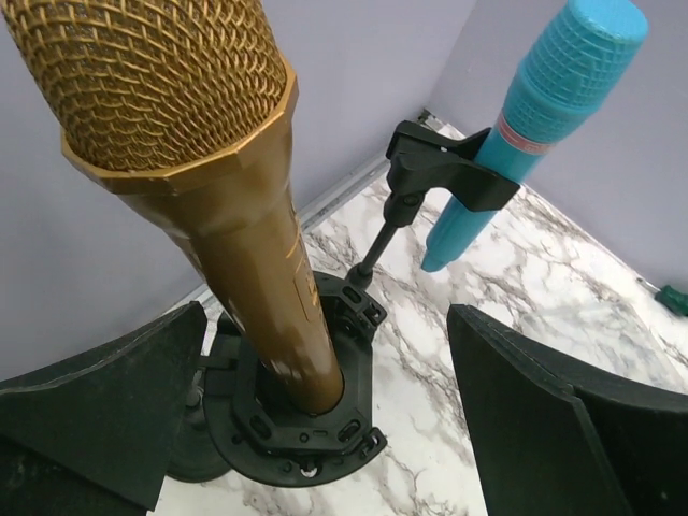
Q: For a grab at the centre of this view, which way would the grab be too far relative to the gold microphone near (205, 161), right or left?
A: right
Q: If the left and right halves of the photo were swapped, would the gold microphone near (205, 161) end up in the left half?
A: no
Q: Turning the photo upside down by flipping it top to bottom, on which side would the blue microphone near (538, 129) appear, left or right?
A: right
Q: Suppose we store range-from-camera for the black clip near (441, 173) and the gold microphone near (205, 161). Which gets the minimum of the two ranges, the gold microphone near (205, 161) or the black clip near (441, 173)?
A: the gold microphone
